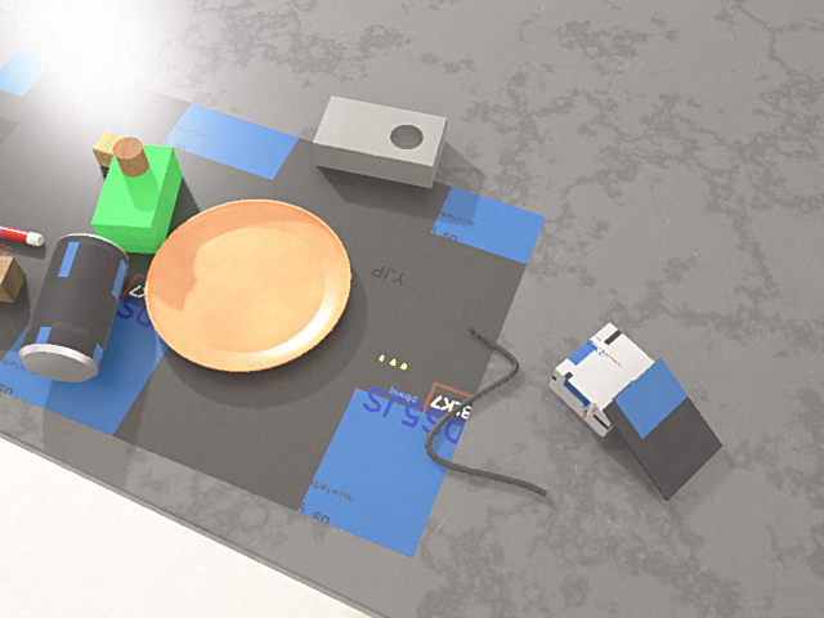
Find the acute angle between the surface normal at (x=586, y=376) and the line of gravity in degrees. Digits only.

0

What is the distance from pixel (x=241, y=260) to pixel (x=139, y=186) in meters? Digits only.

0.121

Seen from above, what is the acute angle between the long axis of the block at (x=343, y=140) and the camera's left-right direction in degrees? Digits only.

13

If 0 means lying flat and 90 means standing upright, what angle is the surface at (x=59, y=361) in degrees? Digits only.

90

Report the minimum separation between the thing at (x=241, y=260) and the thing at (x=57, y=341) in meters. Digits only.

0.018

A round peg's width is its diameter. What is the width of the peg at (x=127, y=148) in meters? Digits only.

0.028

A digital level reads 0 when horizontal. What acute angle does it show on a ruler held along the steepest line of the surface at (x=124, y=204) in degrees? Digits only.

0

